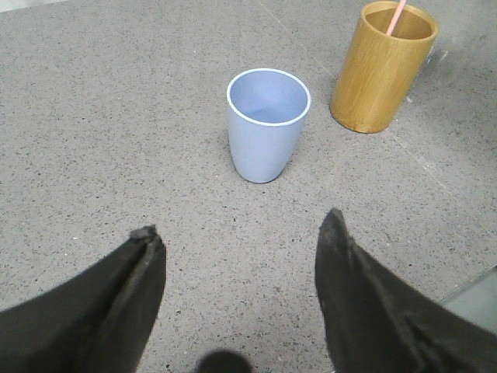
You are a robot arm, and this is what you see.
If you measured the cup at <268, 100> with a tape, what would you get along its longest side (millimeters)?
118 millimeters.

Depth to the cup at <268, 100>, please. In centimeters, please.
39.9 centimeters.

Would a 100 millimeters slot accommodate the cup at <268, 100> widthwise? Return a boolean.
True

